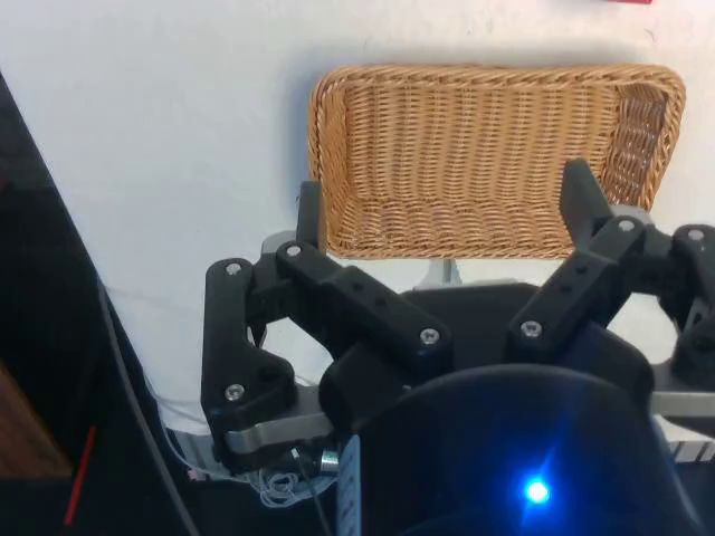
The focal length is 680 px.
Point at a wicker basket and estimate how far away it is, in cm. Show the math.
Location: (438, 161)
Endpoints: (310, 161), (668, 161)
Apparent size = 668 - 310 = 358 px
True size ≈ 29.7 cm
Distance = focal length × true size / apparent size = 680 × 29.7 / 358 = 56.4 cm
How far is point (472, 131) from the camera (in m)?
0.60
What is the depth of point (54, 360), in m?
1.10
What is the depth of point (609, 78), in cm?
51.9
